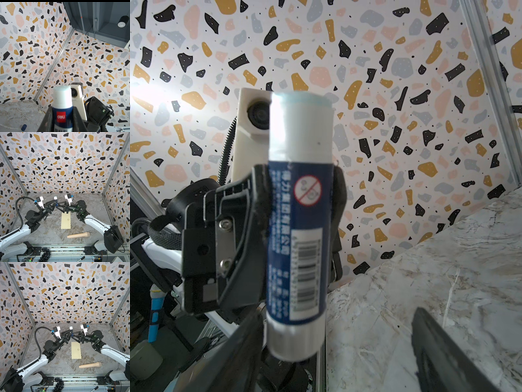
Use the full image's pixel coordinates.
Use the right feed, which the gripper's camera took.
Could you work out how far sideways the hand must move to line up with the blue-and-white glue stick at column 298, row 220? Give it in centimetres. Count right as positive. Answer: -1.3
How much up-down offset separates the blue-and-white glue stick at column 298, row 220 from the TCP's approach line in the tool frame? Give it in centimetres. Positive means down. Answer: -4.6
